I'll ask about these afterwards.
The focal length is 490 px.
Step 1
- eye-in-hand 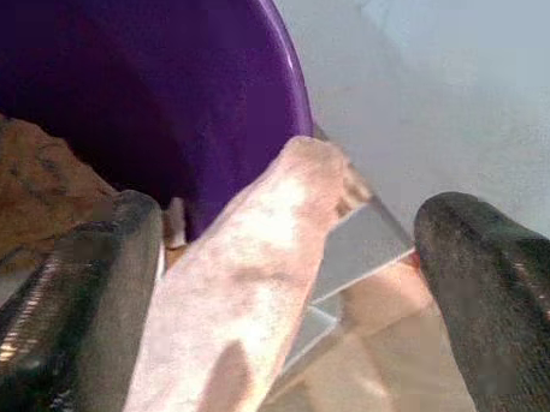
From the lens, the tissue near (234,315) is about 14.8cm away.
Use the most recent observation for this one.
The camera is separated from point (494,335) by 7.7cm.
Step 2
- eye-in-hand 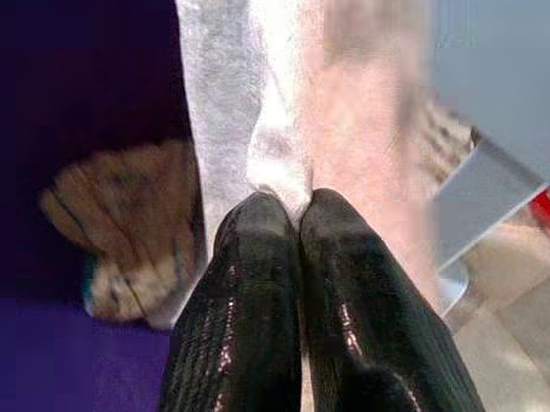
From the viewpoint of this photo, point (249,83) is 10.8cm away.
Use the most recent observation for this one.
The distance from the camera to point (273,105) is 9.6cm.
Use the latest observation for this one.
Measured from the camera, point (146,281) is 36.8cm away.
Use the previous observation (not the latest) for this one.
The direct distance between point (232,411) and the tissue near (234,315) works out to 2.6cm.
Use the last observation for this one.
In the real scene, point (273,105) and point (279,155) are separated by 1.0cm, point to point.
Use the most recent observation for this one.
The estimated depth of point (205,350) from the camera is 6.0cm.
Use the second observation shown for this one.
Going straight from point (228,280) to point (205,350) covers 1.1cm.
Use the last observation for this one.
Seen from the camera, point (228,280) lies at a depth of 6.7cm.
